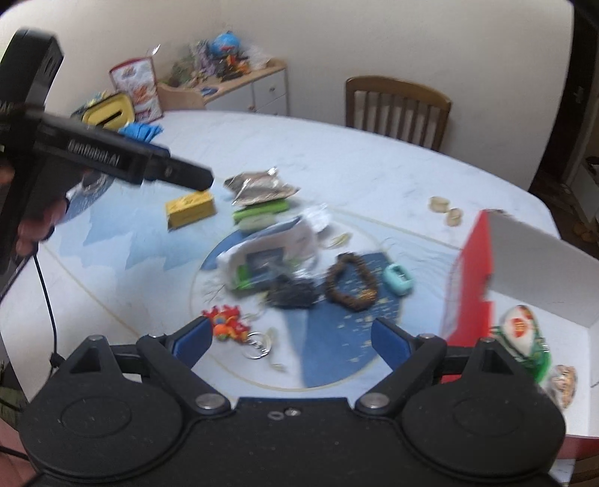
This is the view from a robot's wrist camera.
The spot at pixel column 110, row 98 is at a depth of 59.7 centimeters.
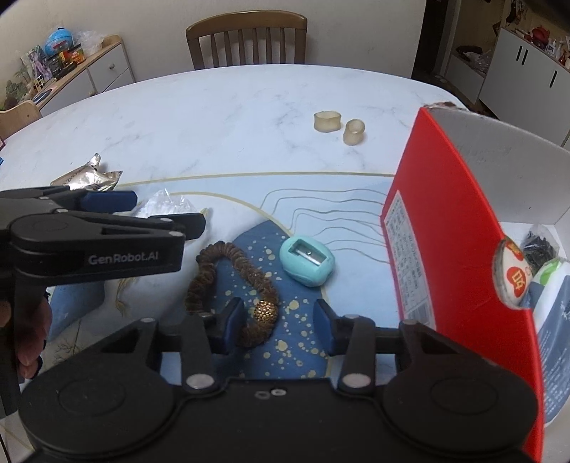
The spot at pixel column 308, row 193 is at a depth of 23.1 centimeters.
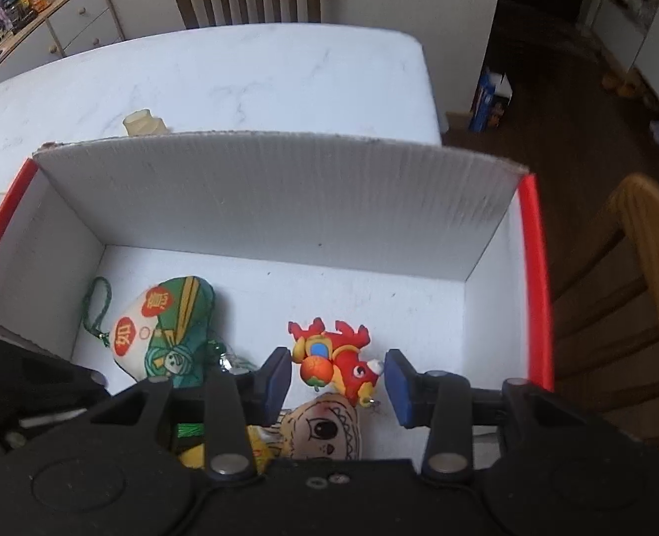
The spot at pixel column 409, row 68 is at a depth of 34.3 centimeters.
